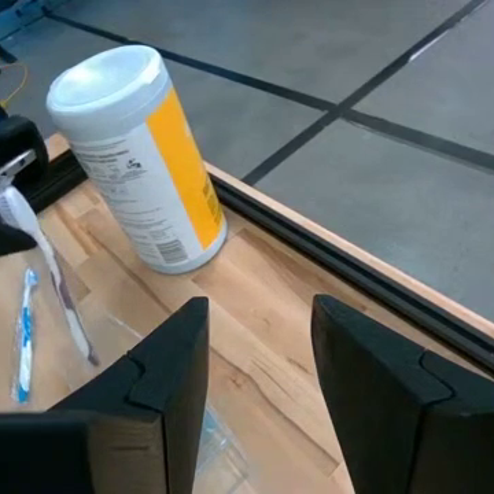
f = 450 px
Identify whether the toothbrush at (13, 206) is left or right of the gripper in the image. Left, as far as I can tell.
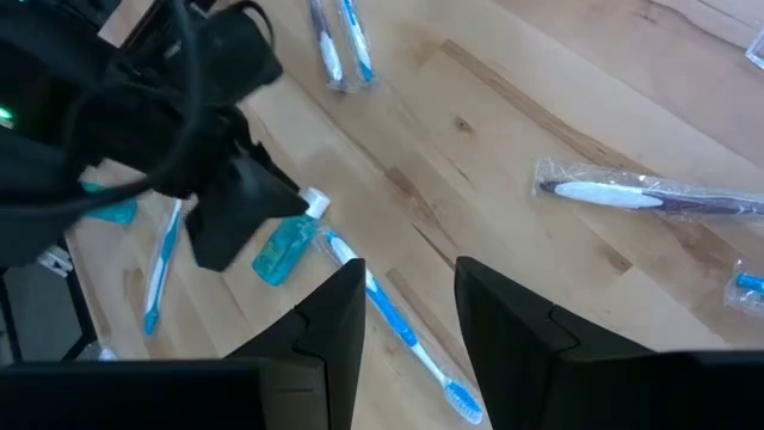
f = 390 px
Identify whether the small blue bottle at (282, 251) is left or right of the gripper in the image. Left, as far as I can tell.
